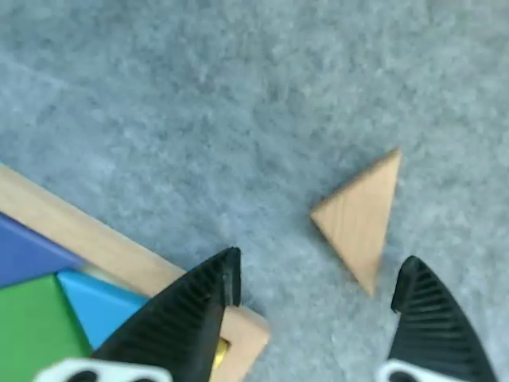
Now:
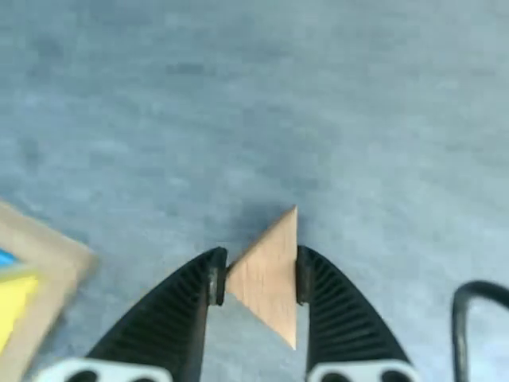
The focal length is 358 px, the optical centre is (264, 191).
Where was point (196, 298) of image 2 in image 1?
on the gripper
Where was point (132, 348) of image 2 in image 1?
on the gripper
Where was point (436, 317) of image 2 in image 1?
out of view
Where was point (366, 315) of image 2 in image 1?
on the gripper
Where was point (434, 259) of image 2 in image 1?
out of view
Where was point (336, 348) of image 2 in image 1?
on the gripper
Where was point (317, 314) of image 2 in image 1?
on the gripper
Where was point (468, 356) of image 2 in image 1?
out of view
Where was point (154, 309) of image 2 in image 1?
on the gripper
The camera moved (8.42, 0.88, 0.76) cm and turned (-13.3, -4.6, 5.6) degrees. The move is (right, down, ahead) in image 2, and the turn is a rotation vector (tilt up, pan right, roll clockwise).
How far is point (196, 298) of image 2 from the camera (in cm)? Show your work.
In image 1: it moves with the camera, so can't triangulate
Estimated depth: about 9.3 cm
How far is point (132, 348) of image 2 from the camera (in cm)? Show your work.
In image 1: it moves with the camera, so can't triangulate
Estimated depth: about 7.7 cm
